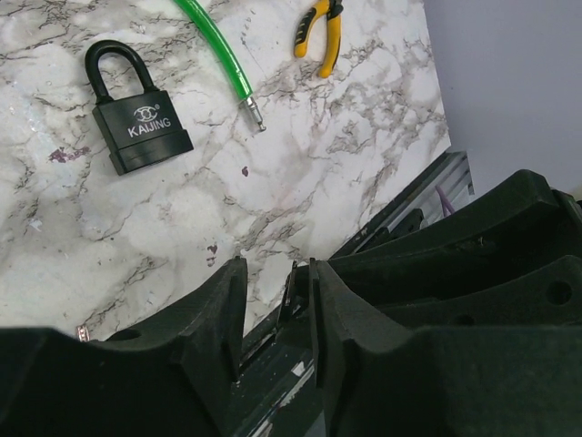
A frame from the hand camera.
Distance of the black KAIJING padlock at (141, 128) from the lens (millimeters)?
246 mm
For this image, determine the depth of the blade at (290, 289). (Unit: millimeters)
179 mm
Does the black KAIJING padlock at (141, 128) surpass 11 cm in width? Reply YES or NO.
NO
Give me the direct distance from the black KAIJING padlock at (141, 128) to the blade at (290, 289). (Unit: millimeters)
159 mm
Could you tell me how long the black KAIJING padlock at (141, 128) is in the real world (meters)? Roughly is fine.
0.09 m
